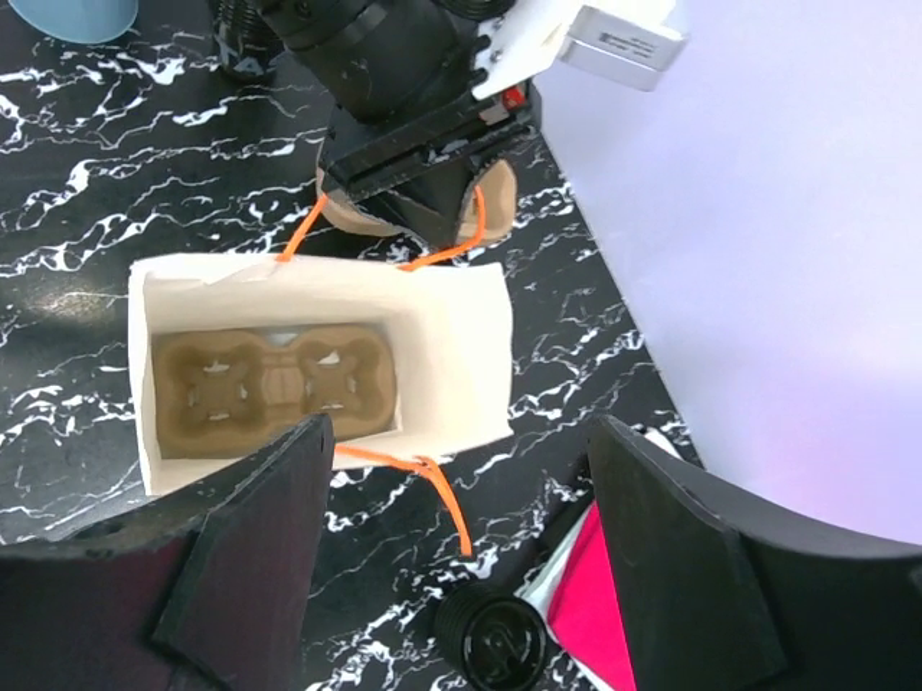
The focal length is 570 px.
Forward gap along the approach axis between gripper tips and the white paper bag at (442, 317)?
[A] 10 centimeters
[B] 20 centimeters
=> B
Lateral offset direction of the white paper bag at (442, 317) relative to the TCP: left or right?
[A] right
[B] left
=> B
